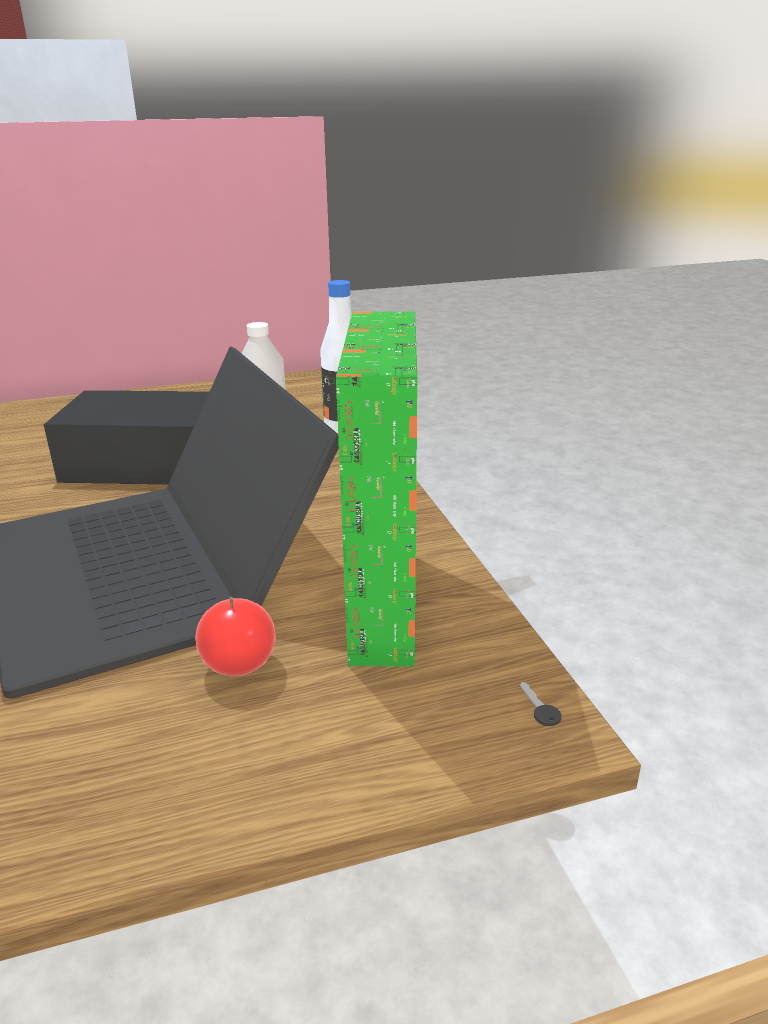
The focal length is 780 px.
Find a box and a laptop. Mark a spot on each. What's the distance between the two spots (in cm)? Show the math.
Box: pixel (379, 485), depth ≈ 61.9 cm
Laptop: pixel (163, 541), depth ≈ 88.2 cm
Gap in the image plane ≈ 25.2 cm
Depth gap = 88.2 - 61.9 = 26.3 cm
Distance = sqrt(gap in the image plane^2 + depth gap^2) = sqrt(25.2^2 + 26.3^2) = 36.4 cm
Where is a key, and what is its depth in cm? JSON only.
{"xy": [541, 709], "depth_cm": 65.0}
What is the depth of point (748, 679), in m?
1.746
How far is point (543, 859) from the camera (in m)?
1.342
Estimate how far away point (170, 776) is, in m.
0.594
